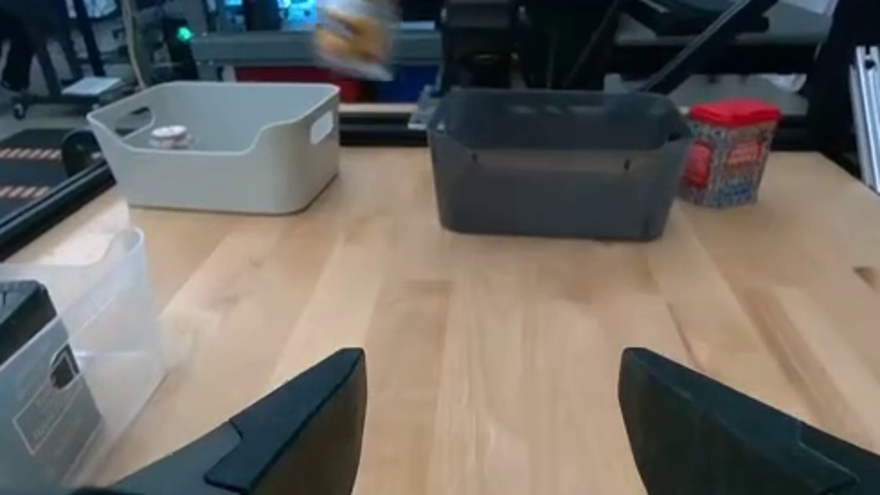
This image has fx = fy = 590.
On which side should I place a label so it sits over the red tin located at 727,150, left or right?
Right
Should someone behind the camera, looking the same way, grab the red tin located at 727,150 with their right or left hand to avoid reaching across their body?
Right
